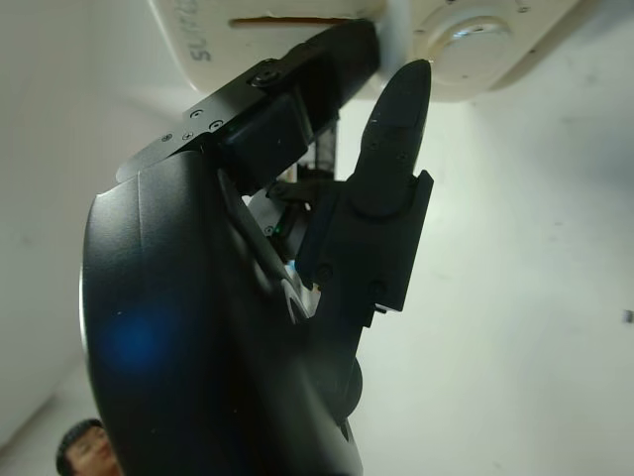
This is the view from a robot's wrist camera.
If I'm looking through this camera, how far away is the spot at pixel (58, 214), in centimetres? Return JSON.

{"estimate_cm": 85.5}

